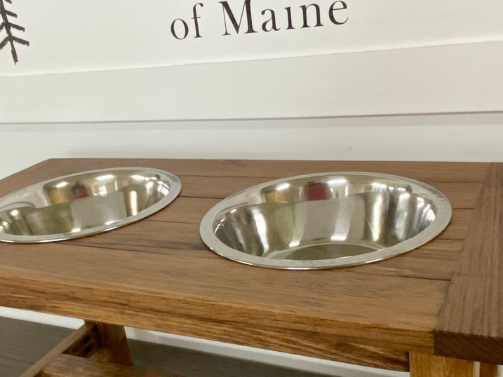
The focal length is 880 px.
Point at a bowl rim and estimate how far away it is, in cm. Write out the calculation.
Position in the image: (336, 261)
Endpoints: (199, 233), (450, 215)
Size in pixels = √((450 − 199)² + (233 − 215)²) = 252 px
Physical size ≈ 18.9 cm
Depth = focal length × physical size / size in pixels = 880 × 18.9 / 252 = 66.0 cm
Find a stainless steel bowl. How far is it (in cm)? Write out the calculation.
Position in the image: (325, 219)
Endpoints: (199, 231), (450, 209)
Size in pixels = √((450 − 199)² + (231 − 209)²) = 252 px
Physical size ≈ 21.8 cm
Depth = focal length × physical size / size in pixels = 880 × 21.8 / 252 = 76.1 cm
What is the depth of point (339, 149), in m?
0.855
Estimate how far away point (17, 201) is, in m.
0.853
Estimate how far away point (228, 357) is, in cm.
104.2
